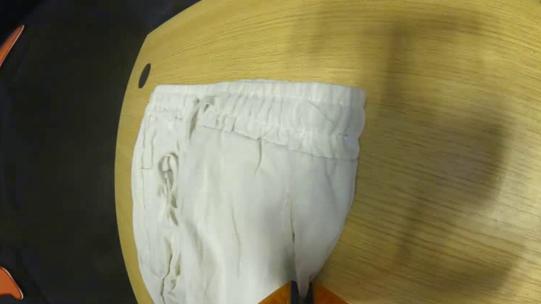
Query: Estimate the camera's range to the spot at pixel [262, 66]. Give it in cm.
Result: roughly 17.6 cm
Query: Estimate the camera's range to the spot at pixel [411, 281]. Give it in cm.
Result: roughly 8.9 cm
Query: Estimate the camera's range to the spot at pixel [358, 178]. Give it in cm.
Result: roughly 11.8 cm
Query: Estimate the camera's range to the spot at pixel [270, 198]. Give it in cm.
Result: roughly 14.4 cm
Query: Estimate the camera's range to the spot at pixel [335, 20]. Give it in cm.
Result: roughly 13.7 cm
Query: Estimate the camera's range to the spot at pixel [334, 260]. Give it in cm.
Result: roughly 12.1 cm
